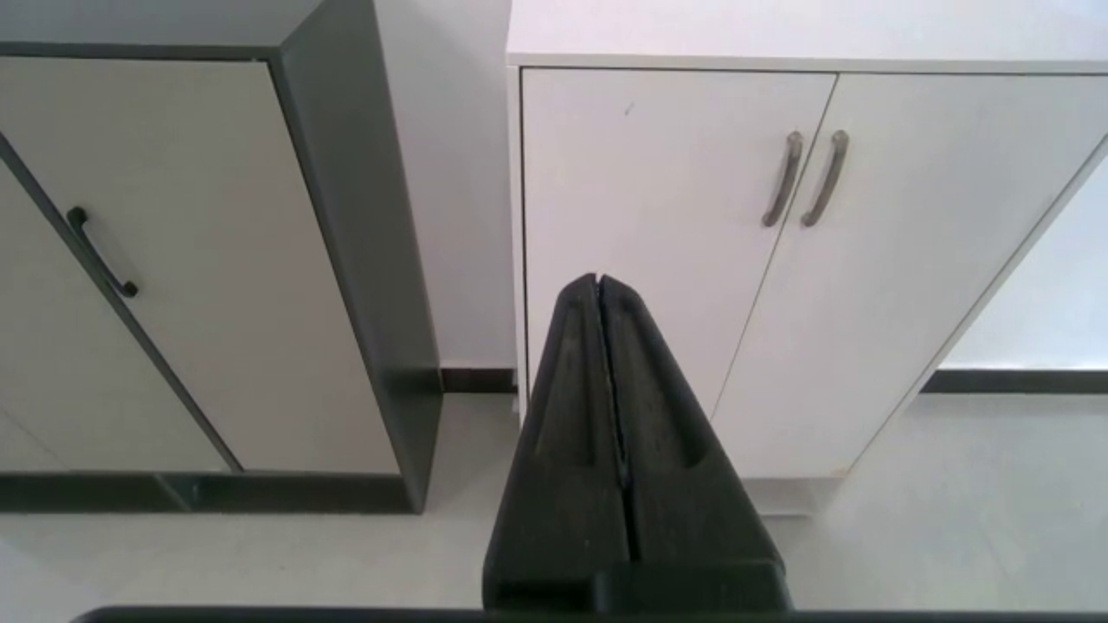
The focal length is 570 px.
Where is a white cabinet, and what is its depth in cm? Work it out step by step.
Pixel: (762, 243)
Edge pixels: (516, 239), (1034, 239)
Apparent span = 1034 - 516 = 518 px
True span ≈ 47.9 cm
Distance from the camera = focal length · true span / apparent span = 570 · 47.9 / 518 = 52.7 cm
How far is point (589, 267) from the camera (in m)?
0.54
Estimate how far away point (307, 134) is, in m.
0.44
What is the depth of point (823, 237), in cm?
52.1
